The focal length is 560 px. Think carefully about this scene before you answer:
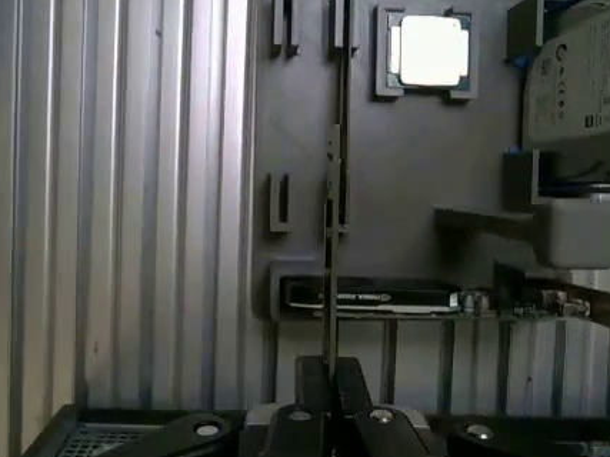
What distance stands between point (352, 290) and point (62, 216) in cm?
18.7

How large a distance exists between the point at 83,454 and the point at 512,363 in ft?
0.908

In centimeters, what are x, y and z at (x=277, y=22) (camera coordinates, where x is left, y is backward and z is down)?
(1.6, -33.2, -12.4)

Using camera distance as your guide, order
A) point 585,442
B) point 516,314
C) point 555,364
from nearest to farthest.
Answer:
point 516,314
point 585,442
point 555,364

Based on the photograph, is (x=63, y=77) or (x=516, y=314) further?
(x=63, y=77)

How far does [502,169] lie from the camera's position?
1.210 ft

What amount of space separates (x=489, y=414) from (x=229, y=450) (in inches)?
12.98

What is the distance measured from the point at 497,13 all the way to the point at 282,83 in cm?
14.8

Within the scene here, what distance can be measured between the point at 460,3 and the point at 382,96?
0.083m

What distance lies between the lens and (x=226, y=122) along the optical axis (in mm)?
353

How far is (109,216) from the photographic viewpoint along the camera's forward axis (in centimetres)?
34.6

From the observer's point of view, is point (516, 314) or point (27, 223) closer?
point (516, 314)

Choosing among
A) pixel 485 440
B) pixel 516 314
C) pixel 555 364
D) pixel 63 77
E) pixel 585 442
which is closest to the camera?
pixel 485 440

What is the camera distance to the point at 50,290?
1.129 feet

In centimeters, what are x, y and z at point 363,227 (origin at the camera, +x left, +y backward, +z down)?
(-3.7, -36.0, -0.1)

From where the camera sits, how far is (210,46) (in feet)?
1.148

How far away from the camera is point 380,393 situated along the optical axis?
0.378 meters

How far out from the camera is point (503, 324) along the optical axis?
0.387 meters

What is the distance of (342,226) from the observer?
339mm

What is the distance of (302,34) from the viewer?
0.350m

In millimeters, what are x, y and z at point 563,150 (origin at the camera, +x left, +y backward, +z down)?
(-145, -320, -44)

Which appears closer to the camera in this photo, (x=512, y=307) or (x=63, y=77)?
(x=512, y=307)

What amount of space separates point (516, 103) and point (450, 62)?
56mm
